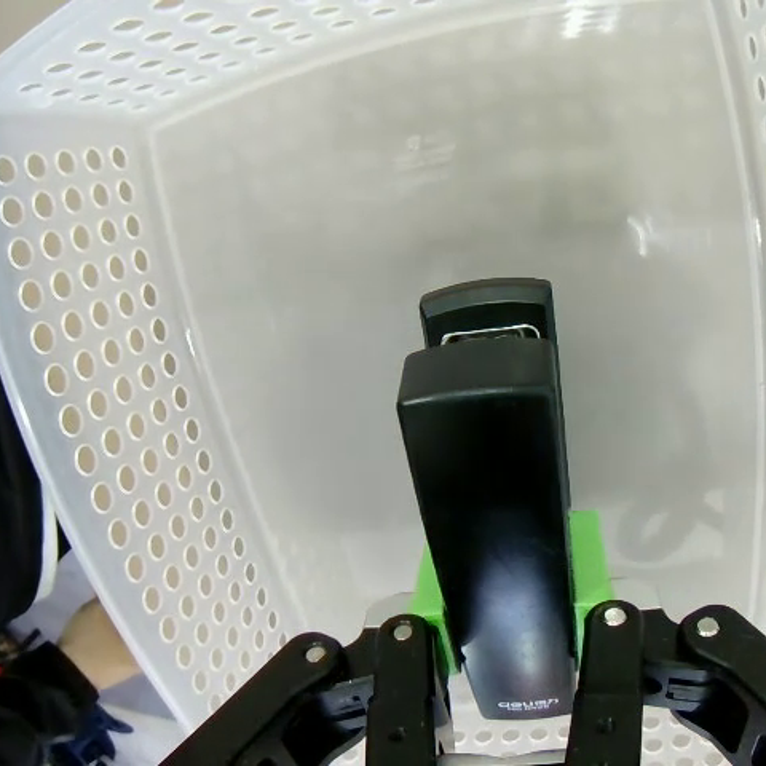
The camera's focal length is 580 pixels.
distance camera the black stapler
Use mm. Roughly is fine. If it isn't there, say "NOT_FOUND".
Depth: 106 millimeters.
